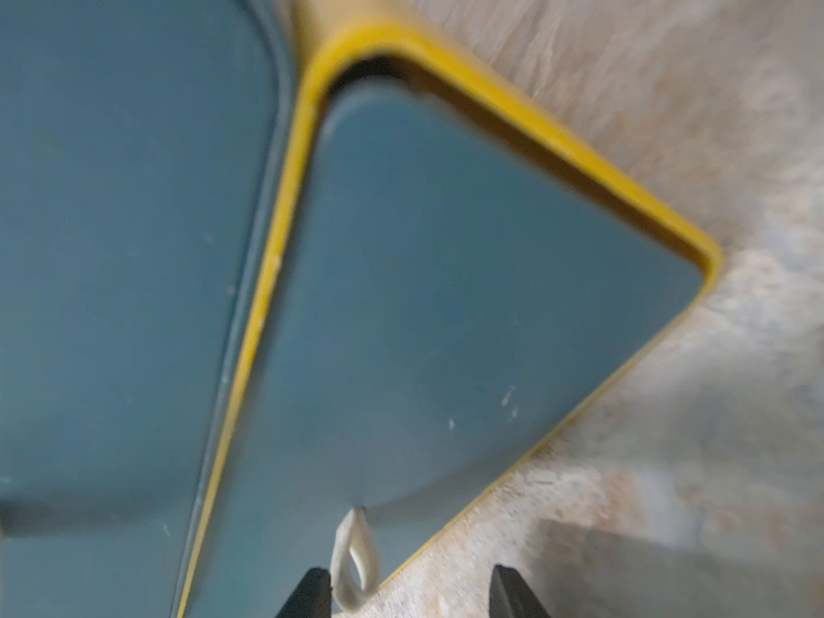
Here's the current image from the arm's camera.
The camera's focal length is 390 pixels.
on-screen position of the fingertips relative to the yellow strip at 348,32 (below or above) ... below
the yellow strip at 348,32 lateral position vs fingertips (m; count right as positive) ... -0.007
